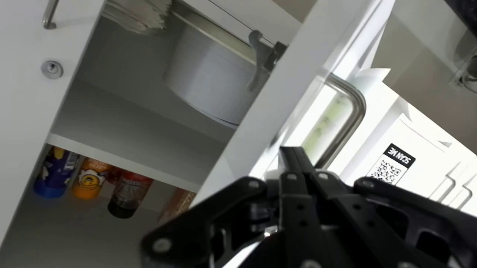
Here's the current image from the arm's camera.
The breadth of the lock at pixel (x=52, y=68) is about 1.0 in.
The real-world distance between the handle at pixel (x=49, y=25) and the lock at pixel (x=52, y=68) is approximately 2.0 in.
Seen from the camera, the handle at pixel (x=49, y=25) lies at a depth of 12.3 in.
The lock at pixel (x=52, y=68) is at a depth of 13.1 in.
